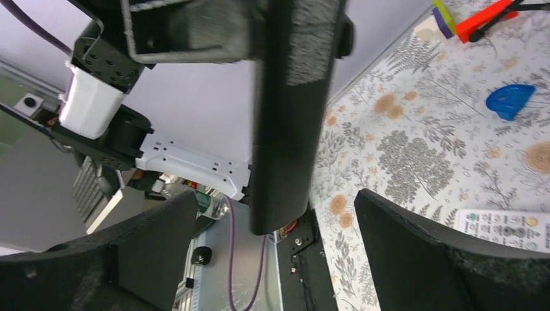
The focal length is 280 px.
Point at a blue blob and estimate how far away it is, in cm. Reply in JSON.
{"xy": [506, 100], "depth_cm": 36.0}
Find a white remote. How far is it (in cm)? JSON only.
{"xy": [516, 229], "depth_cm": 28.8}
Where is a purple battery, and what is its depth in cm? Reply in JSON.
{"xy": [443, 27], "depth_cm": 48.2}
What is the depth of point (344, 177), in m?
0.552
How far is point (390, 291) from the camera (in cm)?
10.2
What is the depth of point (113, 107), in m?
0.350
